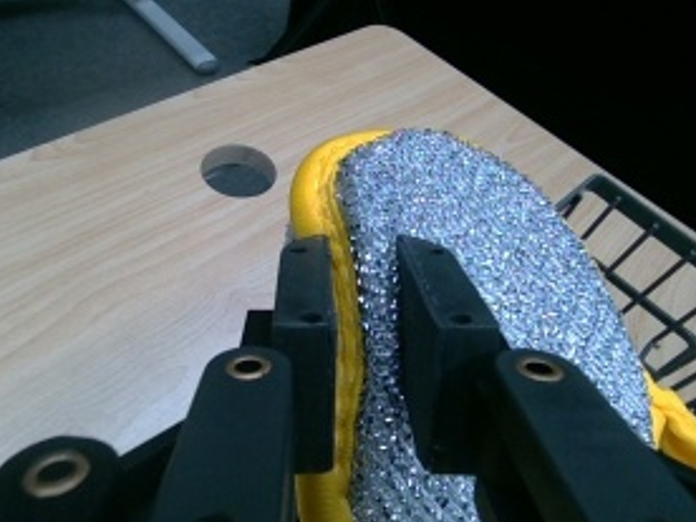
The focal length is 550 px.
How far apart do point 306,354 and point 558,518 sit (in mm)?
37

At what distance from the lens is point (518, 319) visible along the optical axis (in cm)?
11.7

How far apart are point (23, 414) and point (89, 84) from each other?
128.3 cm

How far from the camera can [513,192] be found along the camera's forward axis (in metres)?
0.153

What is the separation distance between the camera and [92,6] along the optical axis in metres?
1.506

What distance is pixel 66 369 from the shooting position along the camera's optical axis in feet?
0.820

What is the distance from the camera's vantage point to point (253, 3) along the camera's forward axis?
169.9cm

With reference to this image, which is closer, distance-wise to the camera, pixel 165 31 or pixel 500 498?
pixel 500 498

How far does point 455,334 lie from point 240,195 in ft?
0.933

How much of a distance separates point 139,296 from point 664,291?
0.338 meters

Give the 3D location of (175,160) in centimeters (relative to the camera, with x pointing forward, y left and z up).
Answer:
(34.9, 11.3, 6.6)

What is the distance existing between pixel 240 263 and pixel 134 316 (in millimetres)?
66

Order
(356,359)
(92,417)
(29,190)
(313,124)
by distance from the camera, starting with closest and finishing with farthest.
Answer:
(356,359) < (92,417) < (29,190) < (313,124)

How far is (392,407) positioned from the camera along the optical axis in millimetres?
93

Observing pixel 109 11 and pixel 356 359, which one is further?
pixel 109 11

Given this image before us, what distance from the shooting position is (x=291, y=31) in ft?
4.440

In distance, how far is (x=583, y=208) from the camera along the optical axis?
419 mm

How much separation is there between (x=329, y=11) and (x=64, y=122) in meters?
0.663

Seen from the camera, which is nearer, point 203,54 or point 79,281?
point 79,281

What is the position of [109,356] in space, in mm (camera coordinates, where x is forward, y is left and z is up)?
(259, 116, -47)

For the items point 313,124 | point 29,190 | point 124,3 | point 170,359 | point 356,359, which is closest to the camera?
point 356,359

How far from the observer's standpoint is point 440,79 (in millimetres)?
482

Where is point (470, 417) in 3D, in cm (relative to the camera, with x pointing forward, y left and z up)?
(8.2, -1.8, -2.3)
